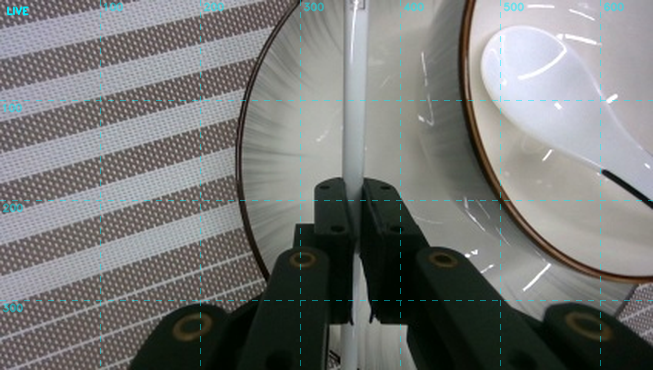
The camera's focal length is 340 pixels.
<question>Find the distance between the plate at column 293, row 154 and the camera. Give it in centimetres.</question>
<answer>Around 13.5 centimeters.</answer>
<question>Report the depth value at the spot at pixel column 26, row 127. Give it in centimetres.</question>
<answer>Around 12.9 centimeters.</answer>
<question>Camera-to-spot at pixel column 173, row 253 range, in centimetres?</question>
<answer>Around 13.9 centimeters.</answer>
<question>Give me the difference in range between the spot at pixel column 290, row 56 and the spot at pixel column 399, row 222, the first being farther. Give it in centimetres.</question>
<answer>Around 4.4 centimeters.</answer>
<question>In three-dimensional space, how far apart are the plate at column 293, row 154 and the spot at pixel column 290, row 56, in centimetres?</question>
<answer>Around 3.7 centimeters.</answer>
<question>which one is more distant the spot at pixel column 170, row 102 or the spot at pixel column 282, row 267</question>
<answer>The spot at pixel column 170, row 102.</answer>
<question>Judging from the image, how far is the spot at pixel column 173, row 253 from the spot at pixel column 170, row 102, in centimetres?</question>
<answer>Around 6.3 centimeters.</answer>
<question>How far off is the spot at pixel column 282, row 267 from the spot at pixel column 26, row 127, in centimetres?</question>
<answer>Around 12.9 centimeters.</answer>
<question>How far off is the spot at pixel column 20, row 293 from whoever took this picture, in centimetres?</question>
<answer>Around 13.0 centimeters.</answer>
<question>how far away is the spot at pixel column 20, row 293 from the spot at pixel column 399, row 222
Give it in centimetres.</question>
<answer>Around 14.9 centimeters.</answer>
